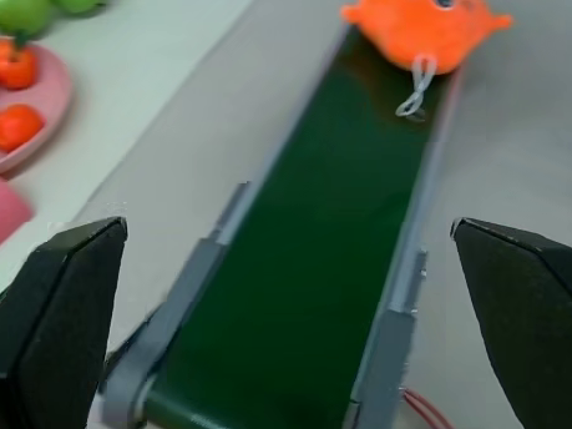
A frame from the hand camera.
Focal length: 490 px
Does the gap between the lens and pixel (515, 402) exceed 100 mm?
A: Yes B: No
B
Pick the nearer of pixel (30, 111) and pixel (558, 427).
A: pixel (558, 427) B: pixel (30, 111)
A
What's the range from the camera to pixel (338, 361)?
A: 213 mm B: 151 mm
A
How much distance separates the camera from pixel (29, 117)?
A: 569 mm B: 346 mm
B
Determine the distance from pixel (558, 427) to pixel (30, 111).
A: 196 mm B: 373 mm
B
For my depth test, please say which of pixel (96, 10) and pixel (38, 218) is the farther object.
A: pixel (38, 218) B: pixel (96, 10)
B
